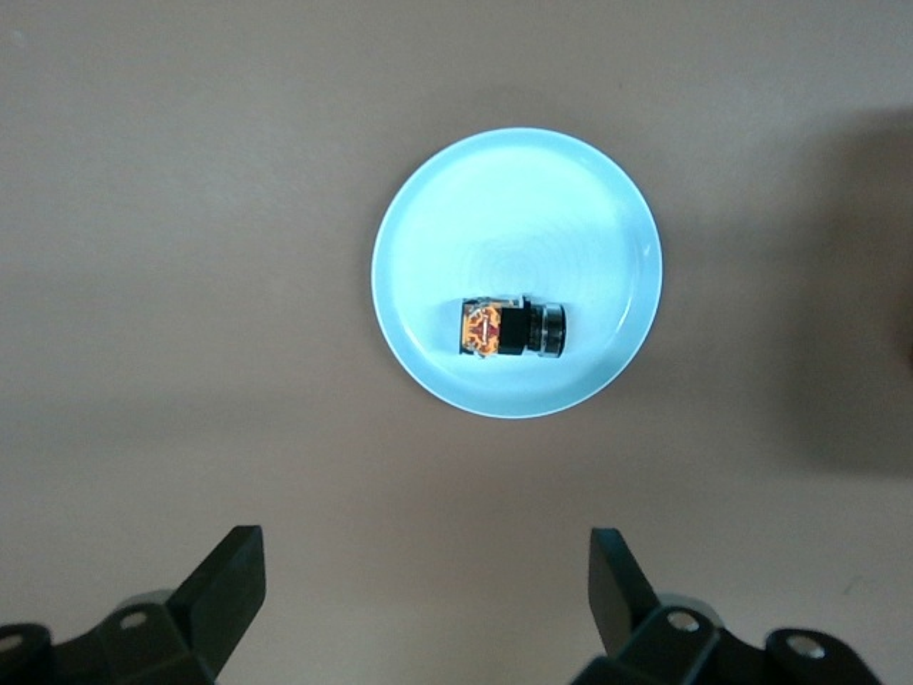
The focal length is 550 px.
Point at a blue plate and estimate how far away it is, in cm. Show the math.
Pixel: (515, 210)
Edges: (373, 273), (661, 273)
Size in the image = 661 - 373 = 288 px
Real size ≈ 18.6 cm
Depth = focal length × real size / size in the image = 550 × 18.6 / 288 = 35.5 cm
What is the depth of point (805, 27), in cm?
33.5
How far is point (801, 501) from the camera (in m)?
0.416
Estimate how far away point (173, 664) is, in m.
0.085
